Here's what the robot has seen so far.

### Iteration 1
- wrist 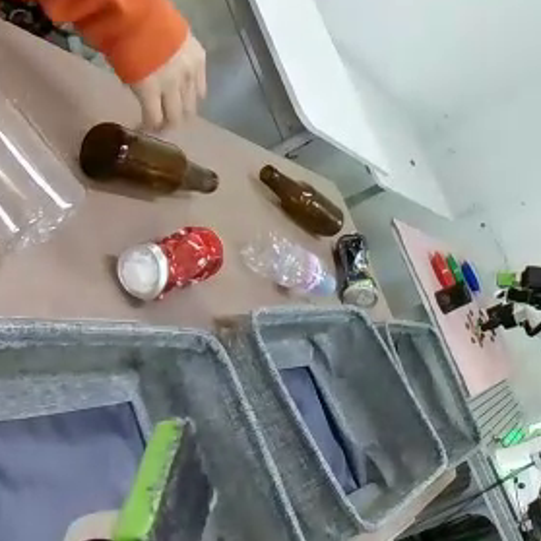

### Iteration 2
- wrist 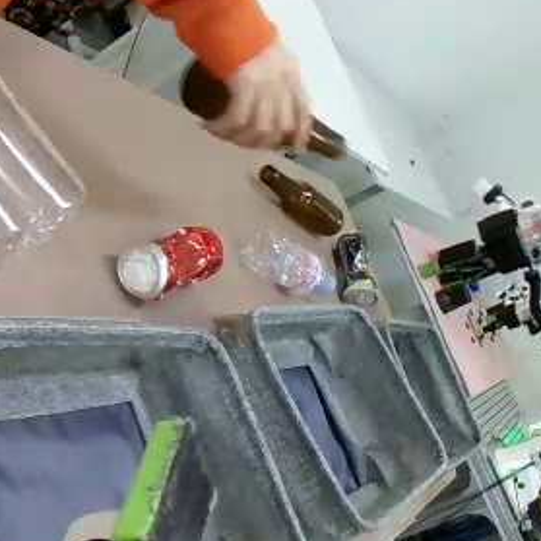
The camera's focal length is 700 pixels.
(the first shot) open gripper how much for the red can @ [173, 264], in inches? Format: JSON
{"value_in": 1.8}
